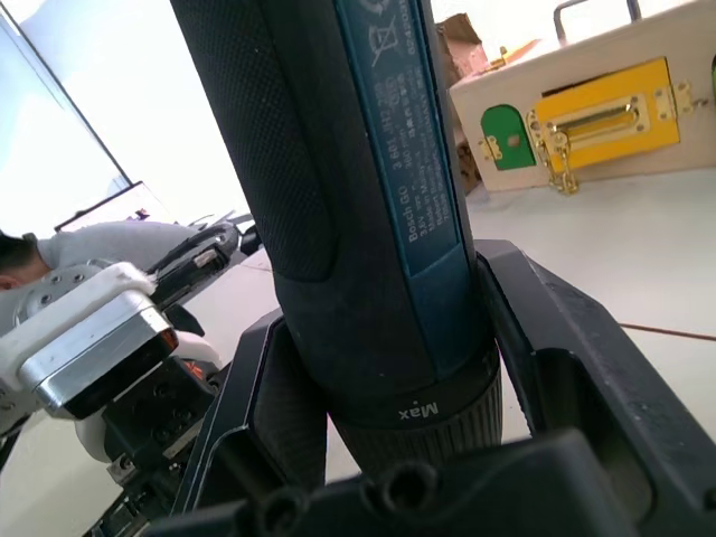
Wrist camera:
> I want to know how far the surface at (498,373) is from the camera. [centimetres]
~8.1 cm.
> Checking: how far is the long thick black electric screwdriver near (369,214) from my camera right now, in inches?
~2.3 in.
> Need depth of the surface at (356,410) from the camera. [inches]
~3.0 in.
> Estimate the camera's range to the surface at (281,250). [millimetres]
~65 mm.
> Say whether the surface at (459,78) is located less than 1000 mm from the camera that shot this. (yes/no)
Yes.
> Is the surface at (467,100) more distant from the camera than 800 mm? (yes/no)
No.
